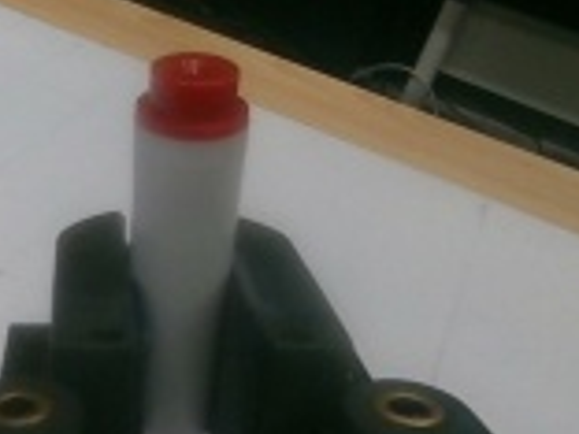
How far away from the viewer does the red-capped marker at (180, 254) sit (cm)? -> Looks like 8.5 cm.
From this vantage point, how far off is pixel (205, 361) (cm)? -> Pixel (205, 361) sits about 9.1 cm away.
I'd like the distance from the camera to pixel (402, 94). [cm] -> Pixel (402, 94) sits about 166.8 cm away.
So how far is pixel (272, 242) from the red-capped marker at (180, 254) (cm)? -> approx 1.4 cm
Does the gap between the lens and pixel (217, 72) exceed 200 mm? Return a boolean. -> false
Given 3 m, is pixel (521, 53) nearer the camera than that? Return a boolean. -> true
